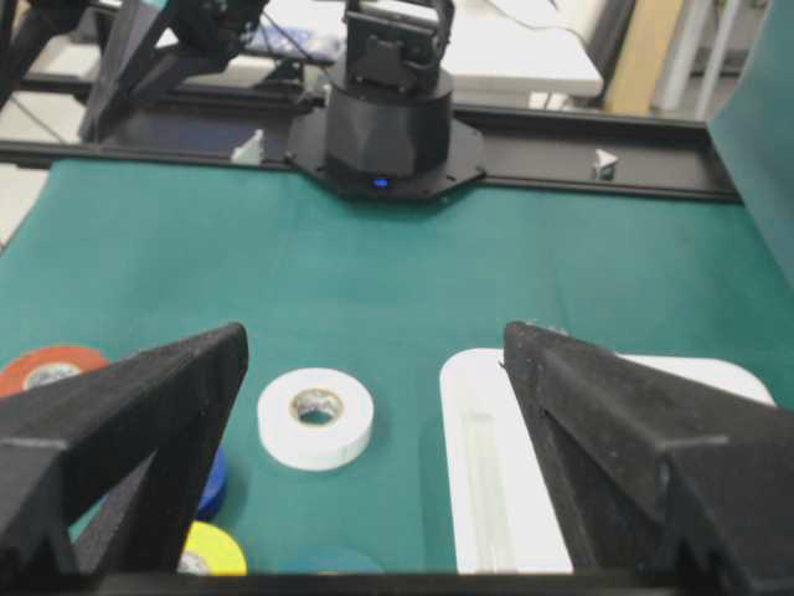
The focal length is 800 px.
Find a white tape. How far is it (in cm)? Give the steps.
Pixel: (315, 410)
Opposite edges: (258, 419), (371, 419)
Apparent size = 371 − 258 = 113 px
Physical size ≈ 7.1 cm
Distance = focal length × physical size / apparent size = 800 × 7.1 / 113 = 50.3 cm
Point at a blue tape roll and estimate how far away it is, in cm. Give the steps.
Pixel: (214, 508)
Opposite edges: (204, 520), (225, 457)
Apparent size = √((225 − 204)² + (520 − 457)²) = 66 px
Physical size ≈ 3.9 cm
Distance = focal length × physical size / apparent size = 800 × 3.9 / 66 = 47.3 cm
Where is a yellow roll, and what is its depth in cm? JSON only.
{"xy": [214, 553], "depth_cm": 42.6}
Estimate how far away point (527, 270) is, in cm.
69.0
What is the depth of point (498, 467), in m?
0.51
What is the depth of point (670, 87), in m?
2.62
